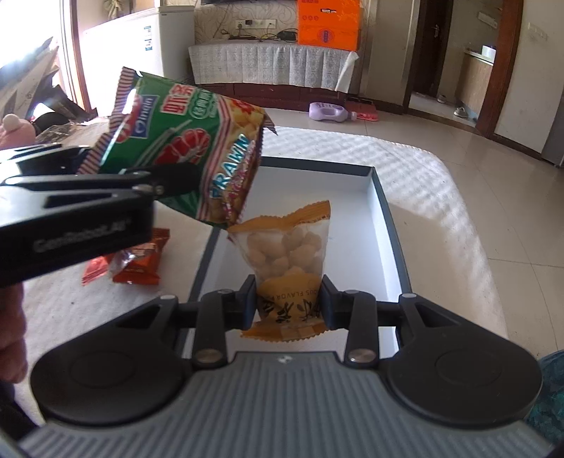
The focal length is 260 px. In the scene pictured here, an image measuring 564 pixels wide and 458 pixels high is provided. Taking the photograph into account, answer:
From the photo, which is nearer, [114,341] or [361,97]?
[114,341]

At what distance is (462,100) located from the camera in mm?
2432

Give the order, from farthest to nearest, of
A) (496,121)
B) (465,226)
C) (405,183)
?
1. (496,121)
2. (405,183)
3. (465,226)

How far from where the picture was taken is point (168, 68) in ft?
5.084

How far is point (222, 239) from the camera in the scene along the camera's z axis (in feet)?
0.899

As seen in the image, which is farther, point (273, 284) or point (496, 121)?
point (496, 121)

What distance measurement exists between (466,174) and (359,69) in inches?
45.27

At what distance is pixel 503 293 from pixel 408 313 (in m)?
1.047

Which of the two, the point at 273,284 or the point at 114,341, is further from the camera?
the point at 273,284

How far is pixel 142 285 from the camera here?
22.6 centimetres

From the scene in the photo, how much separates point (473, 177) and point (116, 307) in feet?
5.765

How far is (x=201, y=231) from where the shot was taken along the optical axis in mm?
285

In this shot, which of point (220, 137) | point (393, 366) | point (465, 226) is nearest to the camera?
point (393, 366)

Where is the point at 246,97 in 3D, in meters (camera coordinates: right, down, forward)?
(-0.305, -0.895, 1.802)

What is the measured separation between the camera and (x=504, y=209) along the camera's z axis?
1094 mm

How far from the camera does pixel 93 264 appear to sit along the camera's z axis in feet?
0.609

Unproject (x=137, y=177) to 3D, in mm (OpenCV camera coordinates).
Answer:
(-66, -17, 100)

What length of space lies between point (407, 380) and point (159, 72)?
2052mm

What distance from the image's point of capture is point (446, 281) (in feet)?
0.775

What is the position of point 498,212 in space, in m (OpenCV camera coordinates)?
(1.144, -0.020, 1.068)

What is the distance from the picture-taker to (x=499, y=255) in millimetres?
850

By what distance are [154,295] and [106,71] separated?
2.244m

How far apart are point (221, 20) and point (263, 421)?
2448 mm
